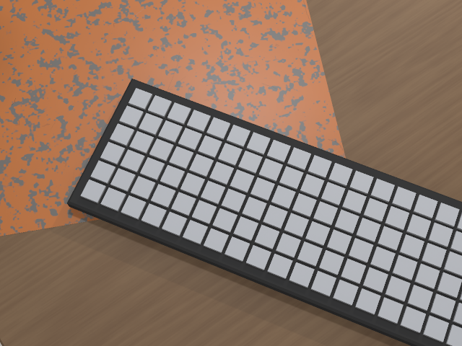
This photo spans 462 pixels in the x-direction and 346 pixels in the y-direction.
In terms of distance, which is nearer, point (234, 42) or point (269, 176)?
point (269, 176)

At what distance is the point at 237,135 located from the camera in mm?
636

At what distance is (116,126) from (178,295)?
0.16 meters

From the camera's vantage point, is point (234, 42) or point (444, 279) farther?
point (234, 42)

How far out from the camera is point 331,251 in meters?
0.60

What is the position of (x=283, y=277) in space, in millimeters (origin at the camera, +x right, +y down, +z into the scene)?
(43, 86, 592)

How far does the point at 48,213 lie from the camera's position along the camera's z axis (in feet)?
2.06

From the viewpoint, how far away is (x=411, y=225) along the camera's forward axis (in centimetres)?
60.6

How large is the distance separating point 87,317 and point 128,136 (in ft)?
0.52

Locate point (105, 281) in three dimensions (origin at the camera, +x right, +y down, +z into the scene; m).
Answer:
(-0.105, 0.091, 0.608)

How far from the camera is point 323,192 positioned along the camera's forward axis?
0.62 meters

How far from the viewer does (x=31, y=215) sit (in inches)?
24.75

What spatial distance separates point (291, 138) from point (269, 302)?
0.493 feet

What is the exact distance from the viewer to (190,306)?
0.60 m

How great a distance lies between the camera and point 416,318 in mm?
579

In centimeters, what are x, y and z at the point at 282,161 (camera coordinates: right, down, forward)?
(4.5, -1.0, 62.7)

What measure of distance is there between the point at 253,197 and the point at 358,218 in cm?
9.0

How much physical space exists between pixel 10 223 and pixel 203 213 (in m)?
0.17

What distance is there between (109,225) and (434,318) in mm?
281

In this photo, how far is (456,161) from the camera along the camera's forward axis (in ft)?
2.11
